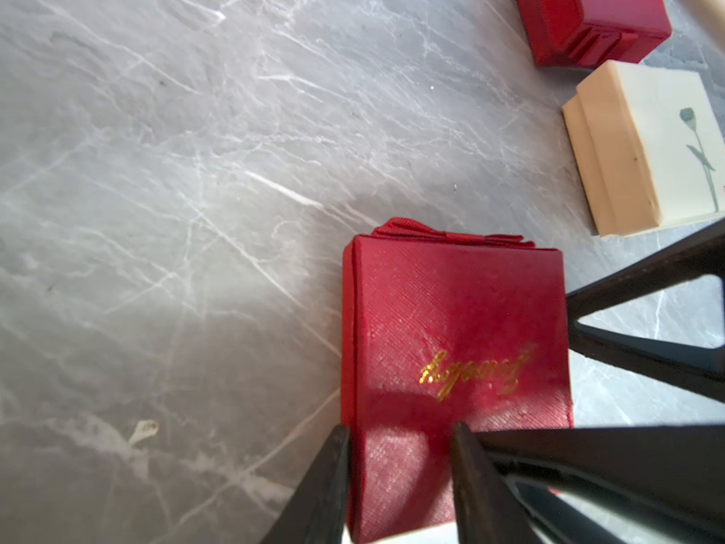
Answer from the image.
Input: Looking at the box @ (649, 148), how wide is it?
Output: 9.0 cm
